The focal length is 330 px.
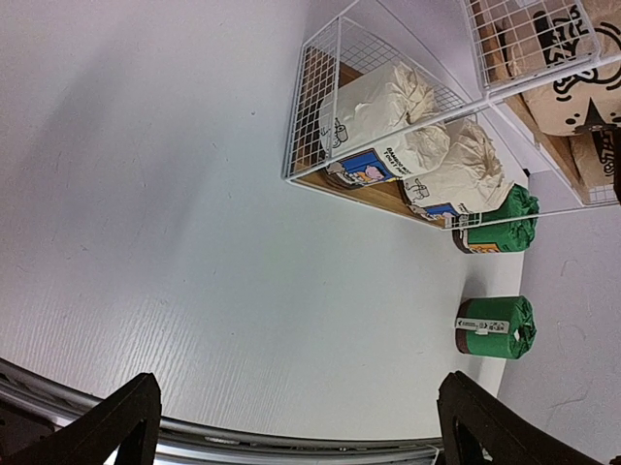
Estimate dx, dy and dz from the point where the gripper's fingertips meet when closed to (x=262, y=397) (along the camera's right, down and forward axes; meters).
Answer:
(-0.042, 0.133, 0.233)

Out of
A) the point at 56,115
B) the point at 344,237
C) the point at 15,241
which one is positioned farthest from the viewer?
the point at 344,237

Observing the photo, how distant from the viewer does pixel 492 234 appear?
18.54 inches

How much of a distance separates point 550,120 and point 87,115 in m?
0.384

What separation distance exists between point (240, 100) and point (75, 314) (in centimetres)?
27.5

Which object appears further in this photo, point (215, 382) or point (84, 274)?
point (215, 382)

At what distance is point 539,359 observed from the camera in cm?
60.5

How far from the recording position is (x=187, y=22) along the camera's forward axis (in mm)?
314

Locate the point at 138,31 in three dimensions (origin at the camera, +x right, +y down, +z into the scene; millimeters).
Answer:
(-175, -210, 283)

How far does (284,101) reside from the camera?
37.5 cm

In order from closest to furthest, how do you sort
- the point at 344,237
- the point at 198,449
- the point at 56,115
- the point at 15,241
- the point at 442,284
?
the point at 15,241, the point at 56,115, the point at 198,449, the point at 344,237, the point at 442,284

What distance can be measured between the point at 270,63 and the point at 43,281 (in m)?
0.342

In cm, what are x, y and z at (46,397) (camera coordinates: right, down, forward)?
(-23.0, 15.4, 20.8)

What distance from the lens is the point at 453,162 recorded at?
359 millimetres

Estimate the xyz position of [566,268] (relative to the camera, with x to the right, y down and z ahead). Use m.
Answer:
(0.671, 0.106, 0.647)

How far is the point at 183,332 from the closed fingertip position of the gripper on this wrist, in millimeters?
232

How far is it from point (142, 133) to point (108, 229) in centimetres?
9.7

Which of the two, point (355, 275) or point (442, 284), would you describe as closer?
point (355, 275)

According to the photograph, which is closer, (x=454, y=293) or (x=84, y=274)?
(x=84, y=274)

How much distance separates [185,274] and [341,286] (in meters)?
0.186

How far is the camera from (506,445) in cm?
5.4

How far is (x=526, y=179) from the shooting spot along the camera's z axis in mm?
799

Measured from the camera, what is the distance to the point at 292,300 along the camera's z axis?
1.172 ft

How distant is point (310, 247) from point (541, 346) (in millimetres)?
675

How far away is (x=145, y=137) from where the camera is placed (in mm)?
286

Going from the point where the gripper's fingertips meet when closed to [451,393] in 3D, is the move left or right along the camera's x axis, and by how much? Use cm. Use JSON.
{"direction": "right", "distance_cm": 4.7}

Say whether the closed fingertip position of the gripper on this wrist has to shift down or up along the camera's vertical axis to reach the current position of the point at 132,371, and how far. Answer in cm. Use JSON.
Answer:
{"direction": "down", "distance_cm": 8.2}
